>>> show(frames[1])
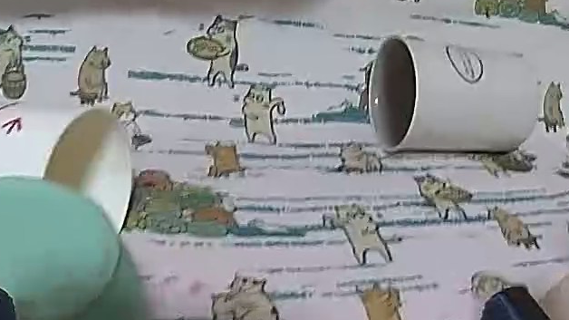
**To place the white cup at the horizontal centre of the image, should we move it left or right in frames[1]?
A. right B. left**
B

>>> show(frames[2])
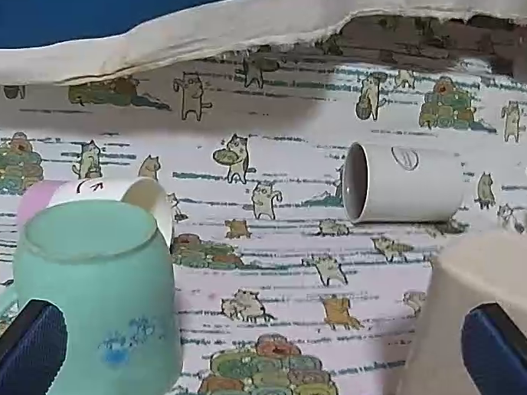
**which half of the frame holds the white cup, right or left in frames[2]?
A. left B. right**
B

